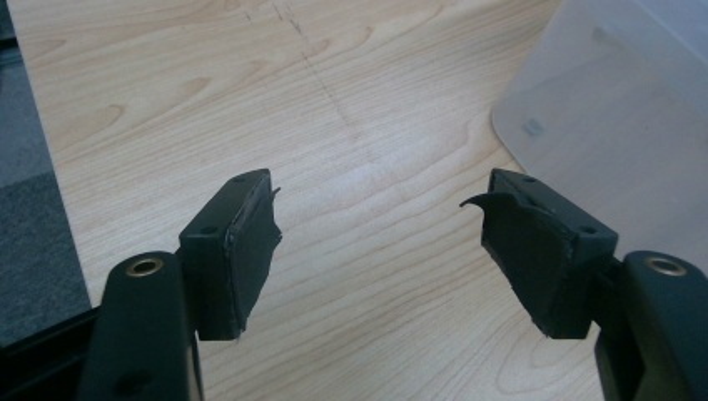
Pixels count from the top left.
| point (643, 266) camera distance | 2.7 inches |
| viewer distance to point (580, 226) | 3.0 inches |
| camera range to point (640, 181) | 6.4 inches |
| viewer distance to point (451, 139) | 8.7 inches |
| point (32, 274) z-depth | 31.3 inches |
